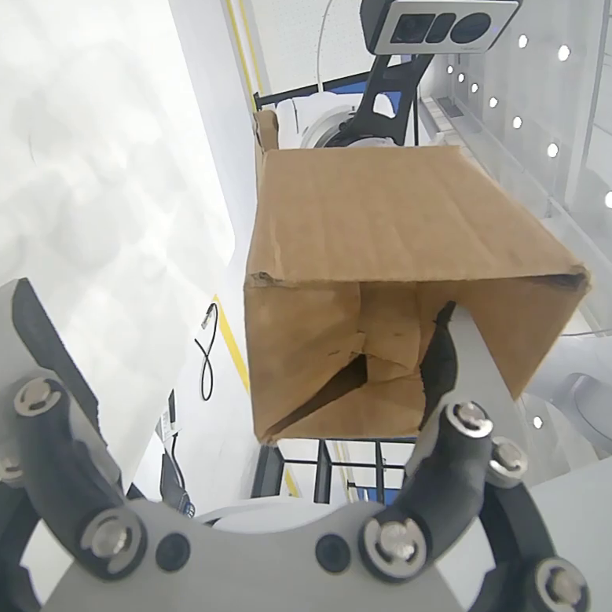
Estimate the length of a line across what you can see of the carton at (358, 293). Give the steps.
Real size ≈ 8.6 cm
Edges: (244, 280), (570, 317)
Apparent size = √((570 − 244)² + (317 − 280)²) = 328 px
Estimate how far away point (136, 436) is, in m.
0.389
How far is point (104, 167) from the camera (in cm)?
35.9
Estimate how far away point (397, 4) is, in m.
0.161
